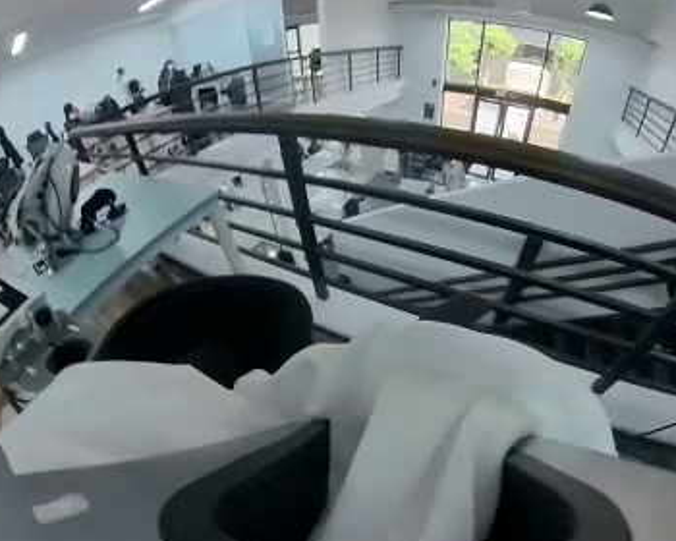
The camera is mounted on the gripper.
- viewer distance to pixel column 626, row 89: 381 centimeters
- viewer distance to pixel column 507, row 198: 196 centimeters
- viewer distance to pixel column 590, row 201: 163 centimeters
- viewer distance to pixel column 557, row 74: 471 centimeters
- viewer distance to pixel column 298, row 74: 515 centimeters
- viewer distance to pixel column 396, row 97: 680 centimeters
